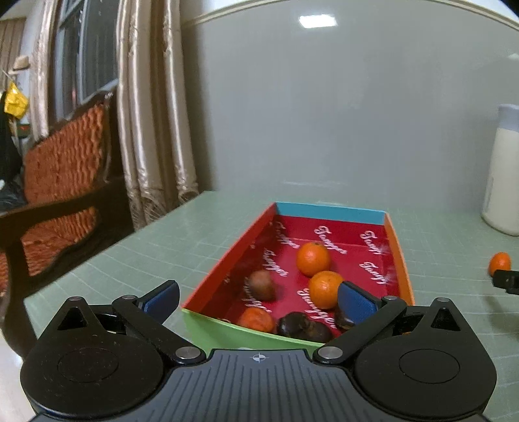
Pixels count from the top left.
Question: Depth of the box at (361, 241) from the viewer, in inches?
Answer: About 12.9 in.

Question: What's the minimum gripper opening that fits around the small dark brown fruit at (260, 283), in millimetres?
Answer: About 25 mm, judging by the image.

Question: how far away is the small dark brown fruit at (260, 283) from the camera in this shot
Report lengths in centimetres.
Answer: It's 23.8 cm away.

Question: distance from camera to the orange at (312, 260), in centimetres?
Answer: Depth: 26.1 cm.

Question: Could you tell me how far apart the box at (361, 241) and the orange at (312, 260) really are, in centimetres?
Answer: Approximately 11.1 cm.

